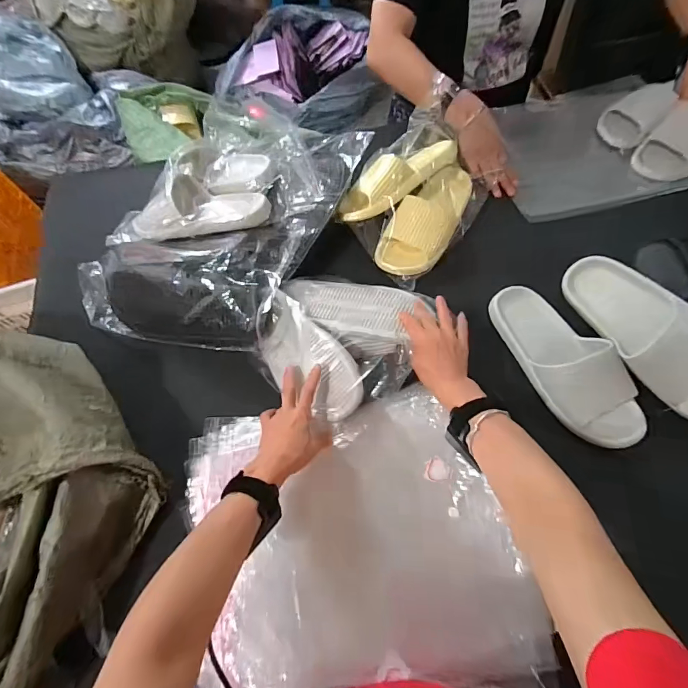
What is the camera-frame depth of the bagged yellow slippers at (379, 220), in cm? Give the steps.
Opposite edges: (451, 134), (355, 237)
Real size parallel to the image plane ≈ 25.1 cm
Size in pixels = √((451 − 355)² + (237 − 134)²) = 141 px
Focal length ≈ 400 px
Distance from the camera = focal length × real size ÷ size in pixels = 400 × 25.1 ÷ 141 = 71.2 cm
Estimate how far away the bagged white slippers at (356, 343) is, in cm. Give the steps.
Opposite edges: (258, 310), (434, 310)
Real size parallel to the image plane ≈ 25.9 cm
Size in pixels = 434 − 258 = 176 px
Distance from the camera = focal length × real size ÷ size in pixels = 400 × 25.9 ÷ 176 = 58.9 cm
